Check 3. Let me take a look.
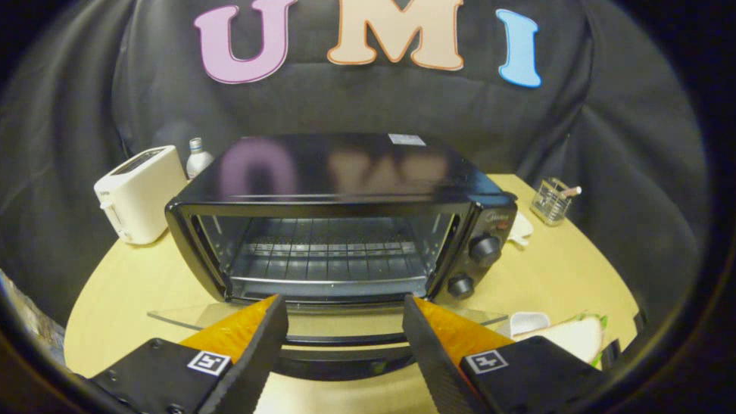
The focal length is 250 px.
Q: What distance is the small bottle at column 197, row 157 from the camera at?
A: Approx. 363 millimetres.
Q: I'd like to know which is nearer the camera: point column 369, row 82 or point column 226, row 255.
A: Point column 226, row 255.
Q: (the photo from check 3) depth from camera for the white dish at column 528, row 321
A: Approx. 229 millimetres.
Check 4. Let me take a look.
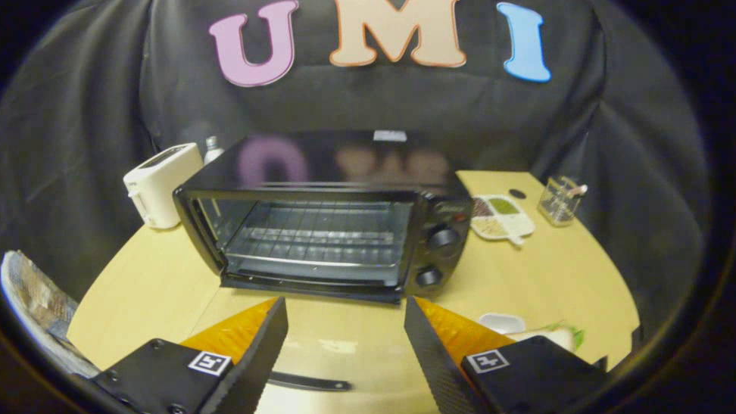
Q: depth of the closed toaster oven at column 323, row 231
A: Approx. 396 millimetres.
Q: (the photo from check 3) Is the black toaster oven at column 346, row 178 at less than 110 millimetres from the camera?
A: Nope.
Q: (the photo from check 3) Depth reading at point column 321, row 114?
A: Approx. 579 millimetres.
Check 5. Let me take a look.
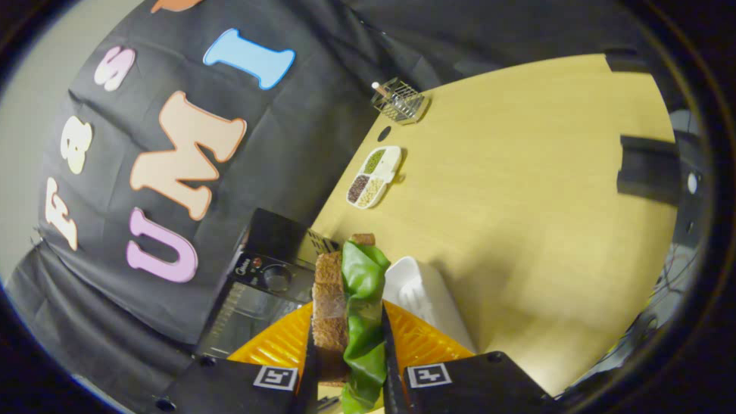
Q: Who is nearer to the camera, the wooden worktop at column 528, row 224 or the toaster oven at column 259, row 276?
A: The wooden worktop.
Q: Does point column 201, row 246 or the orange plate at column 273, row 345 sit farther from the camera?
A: Point column 201, row 246.
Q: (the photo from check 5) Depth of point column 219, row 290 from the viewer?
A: Approx. 272 millimetres.
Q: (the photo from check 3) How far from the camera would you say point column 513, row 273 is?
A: Approx. 356 millimetres.
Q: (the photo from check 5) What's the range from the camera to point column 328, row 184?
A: Approx. 754 millimetres.
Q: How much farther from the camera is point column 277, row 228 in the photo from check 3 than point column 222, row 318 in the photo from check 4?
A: 91 millimetres.
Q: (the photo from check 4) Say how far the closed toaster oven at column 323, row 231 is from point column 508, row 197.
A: Approx. 465 millimetres.
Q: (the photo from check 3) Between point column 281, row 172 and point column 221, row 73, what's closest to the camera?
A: Point column 281, row 172.
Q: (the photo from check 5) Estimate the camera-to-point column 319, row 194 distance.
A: Approx. 756 millimetres.
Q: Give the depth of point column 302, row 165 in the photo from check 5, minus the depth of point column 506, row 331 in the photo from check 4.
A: 484 millimetres.
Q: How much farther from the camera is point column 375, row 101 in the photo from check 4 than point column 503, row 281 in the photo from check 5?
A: 403 millimetres.
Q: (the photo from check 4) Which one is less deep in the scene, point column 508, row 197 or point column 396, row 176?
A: Point column 396, row 176.
